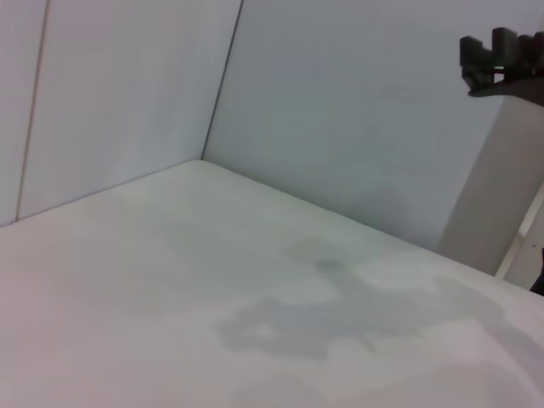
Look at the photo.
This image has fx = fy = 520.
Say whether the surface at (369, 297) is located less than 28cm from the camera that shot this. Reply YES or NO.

NO

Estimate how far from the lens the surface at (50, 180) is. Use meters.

It's about 0.505m away.

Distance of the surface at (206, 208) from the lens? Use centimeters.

It's roughly 65.3cm from the lens.

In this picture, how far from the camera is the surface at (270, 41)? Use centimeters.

It's roughly 76.8cm from the lens.

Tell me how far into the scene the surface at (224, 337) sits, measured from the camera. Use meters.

About 0.415m.

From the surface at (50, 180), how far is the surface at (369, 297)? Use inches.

approx 13.7in

